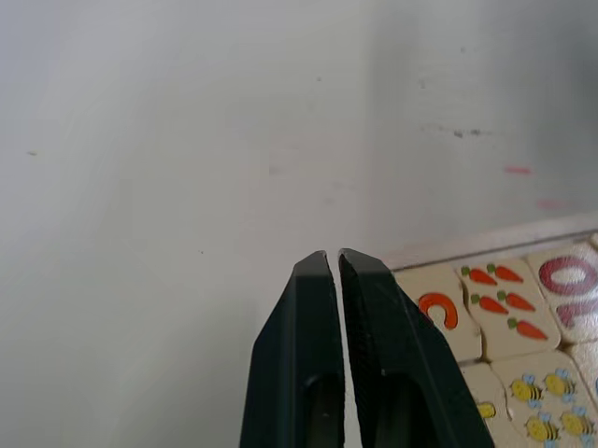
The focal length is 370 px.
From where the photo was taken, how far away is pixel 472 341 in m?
0.132

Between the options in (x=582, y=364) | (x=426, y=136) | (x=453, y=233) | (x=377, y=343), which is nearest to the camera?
(x=377, y=343)

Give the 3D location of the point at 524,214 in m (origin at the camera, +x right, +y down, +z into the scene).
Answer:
(0.098, -0.004, 0.156)

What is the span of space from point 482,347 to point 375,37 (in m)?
0.175

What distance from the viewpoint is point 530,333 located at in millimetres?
131

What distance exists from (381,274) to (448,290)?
7.8 cm

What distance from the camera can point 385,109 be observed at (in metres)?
0.189

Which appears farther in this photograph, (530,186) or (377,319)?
(530,186)

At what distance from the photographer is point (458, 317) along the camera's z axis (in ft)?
0.449

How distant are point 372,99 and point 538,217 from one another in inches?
3.79

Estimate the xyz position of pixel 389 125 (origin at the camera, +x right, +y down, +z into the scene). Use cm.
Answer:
(4.7, -4.9, 18.4)

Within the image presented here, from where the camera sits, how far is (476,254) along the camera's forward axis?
0.490 feet

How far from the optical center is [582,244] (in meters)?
0.145

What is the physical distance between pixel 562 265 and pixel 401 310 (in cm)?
11.0

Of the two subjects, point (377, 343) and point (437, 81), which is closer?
point (377, 343)

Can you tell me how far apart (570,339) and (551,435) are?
33mm

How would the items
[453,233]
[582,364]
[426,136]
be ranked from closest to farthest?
[582,364], [453,233], [426,136]

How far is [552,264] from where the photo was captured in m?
0.142

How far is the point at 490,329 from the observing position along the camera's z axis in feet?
0.437

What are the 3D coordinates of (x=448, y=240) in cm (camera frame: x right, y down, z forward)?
(6.4, 0.7, 15.3)

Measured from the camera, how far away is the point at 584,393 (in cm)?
12.1

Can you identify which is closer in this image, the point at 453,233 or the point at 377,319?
the point at 377,319

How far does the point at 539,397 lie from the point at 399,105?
5.49 inches
